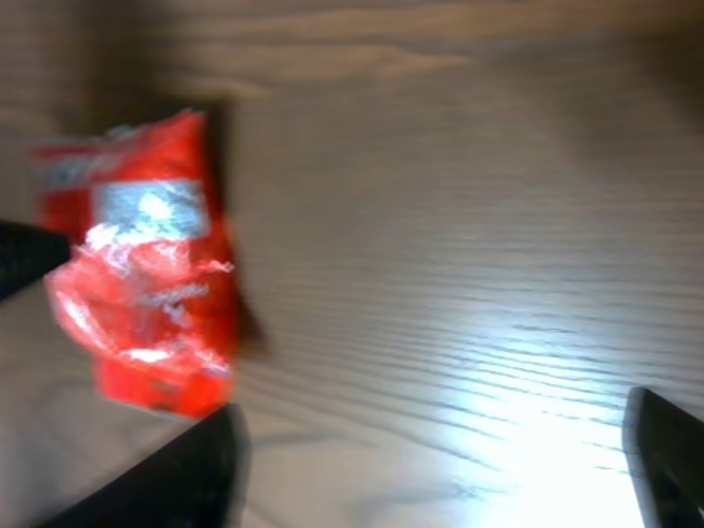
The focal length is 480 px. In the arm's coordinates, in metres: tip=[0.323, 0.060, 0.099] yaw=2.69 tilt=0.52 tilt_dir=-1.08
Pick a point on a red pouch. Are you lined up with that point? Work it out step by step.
Red pouch: pixel (143, 291)
Spot straight below the gripper: (538, 315)
Error right in the image ≈ -0.194 m
Error up in the image ≈ -0.001 m
Image right, in the arm's axes = (cos(yaw), sin(yaw)) = (cos(2.69), sin(2.69)) = (-0.900, 0.436)
Image up, in the arm's axes = (-sin(yaw), cos(yaw)) = (-0.436, -0.900)
Move = error right * image right + error up * image up = -0.194 * (-0.900, 0.436) + (-0.001) * (-0.436, -0.900) = (0.175, -0.084) m
New position = tip + move = (0.323, 0.060) + (0.175, -0.084) = (0.498, -0.024) m
Distance to move = sqrt(0.175^2 + (-0.084)^2) = 0.194 m
Lined up (within 0.02 m)? 0.194 >= 0.02, so no
